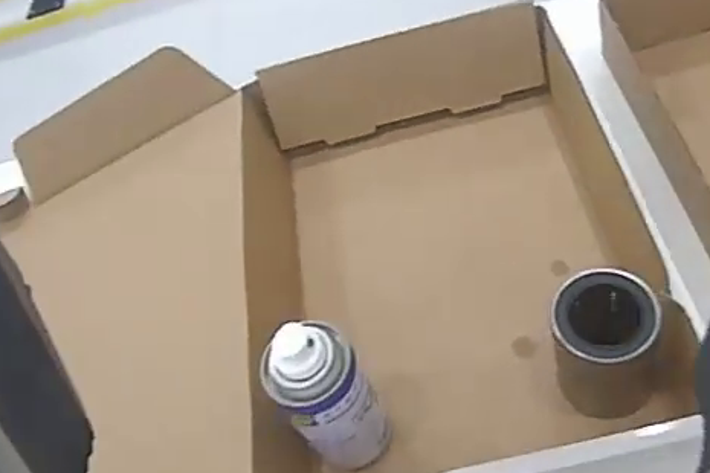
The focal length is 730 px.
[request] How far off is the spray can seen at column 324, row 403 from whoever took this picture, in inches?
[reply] 13.2 inches
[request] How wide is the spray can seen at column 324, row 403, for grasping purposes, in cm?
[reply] 4.3 centimeters
